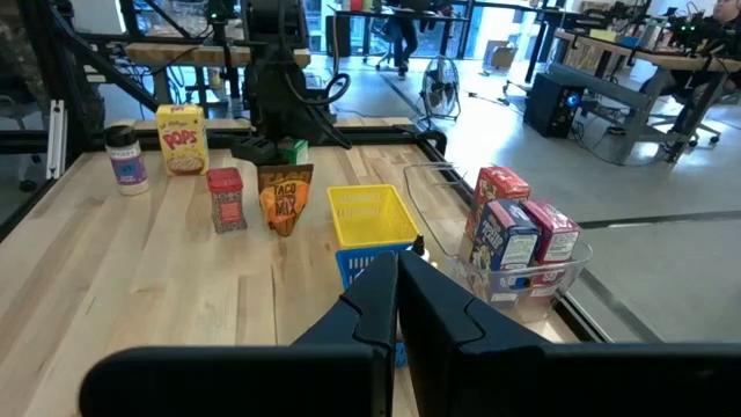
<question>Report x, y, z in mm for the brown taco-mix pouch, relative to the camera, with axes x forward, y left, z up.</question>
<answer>(545, 121, 41)</answer>
